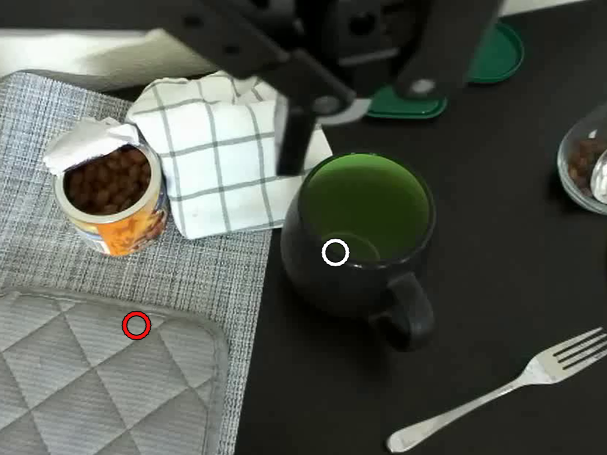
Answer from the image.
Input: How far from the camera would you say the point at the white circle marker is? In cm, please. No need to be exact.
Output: 34
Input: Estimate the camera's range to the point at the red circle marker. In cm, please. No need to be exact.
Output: 41
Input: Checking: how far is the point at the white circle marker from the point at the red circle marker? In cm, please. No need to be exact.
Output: 17
